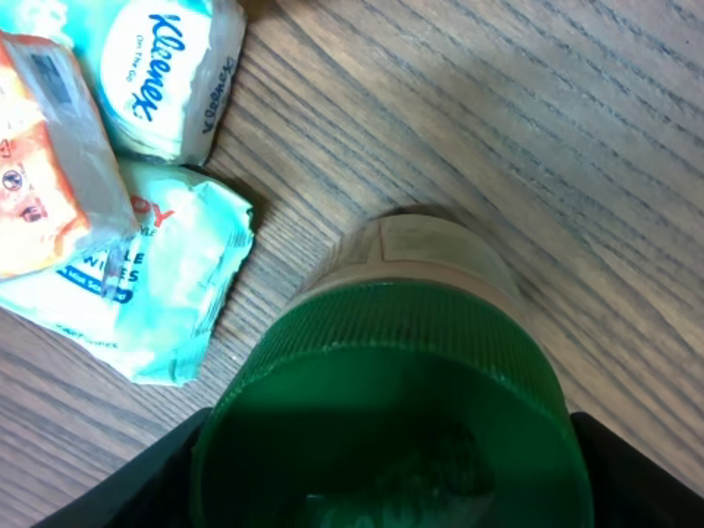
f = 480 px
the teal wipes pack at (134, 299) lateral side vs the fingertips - left
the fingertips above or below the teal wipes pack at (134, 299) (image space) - below
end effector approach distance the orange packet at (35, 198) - 0.034 m
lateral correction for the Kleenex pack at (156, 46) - left
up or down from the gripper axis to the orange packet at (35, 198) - up
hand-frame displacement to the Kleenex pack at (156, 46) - left: 0.069 m / up: 0.071 m / forward: 0.069 m
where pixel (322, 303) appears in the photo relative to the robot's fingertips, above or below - above
